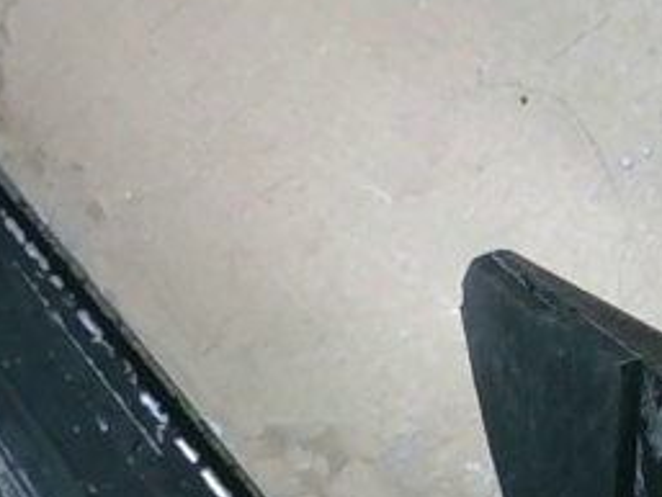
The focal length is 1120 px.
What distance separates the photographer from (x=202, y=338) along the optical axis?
348mm

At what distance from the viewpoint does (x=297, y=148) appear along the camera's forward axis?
1.097ft

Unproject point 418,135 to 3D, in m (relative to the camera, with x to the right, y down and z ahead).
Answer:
(0.023, -0.032, 0.313)

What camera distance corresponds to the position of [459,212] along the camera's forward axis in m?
0.31

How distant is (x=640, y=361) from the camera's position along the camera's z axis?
0.356 feet

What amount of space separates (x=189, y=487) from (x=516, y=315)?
0.744ft

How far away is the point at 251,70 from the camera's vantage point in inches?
13.55

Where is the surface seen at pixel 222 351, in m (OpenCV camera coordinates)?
(-0.034, 0.031, 0.344)

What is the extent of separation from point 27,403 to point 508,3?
0.689 feet

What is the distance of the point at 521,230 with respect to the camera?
0.976ft

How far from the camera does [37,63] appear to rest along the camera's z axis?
0.40 metres

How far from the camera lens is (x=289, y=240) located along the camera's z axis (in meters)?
0.33

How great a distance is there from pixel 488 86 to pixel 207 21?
0.10 metres

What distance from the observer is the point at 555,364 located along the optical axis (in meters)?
0.12

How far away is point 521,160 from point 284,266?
3.05 inches

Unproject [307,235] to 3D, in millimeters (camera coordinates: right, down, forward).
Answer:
(-8, -4, 331)
